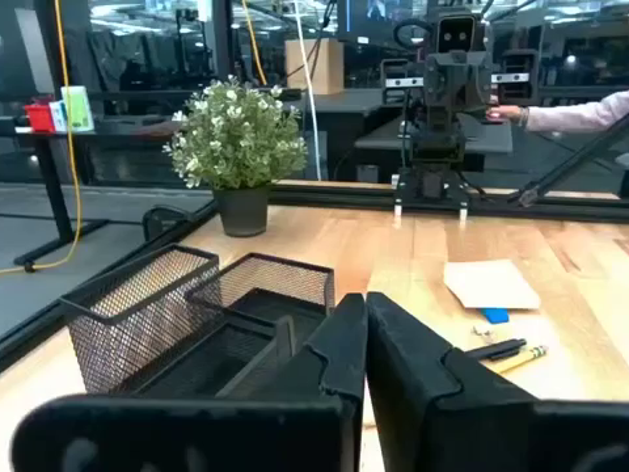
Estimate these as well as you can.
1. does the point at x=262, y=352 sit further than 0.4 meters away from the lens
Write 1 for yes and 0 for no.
0
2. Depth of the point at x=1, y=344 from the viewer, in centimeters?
37.4 centimeters
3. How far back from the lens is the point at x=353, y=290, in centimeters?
48.0 centimeters
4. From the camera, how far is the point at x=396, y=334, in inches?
3.1 inches
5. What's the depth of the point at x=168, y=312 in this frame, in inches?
12.4 inches
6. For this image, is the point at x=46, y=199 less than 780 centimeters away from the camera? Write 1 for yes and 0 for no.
1
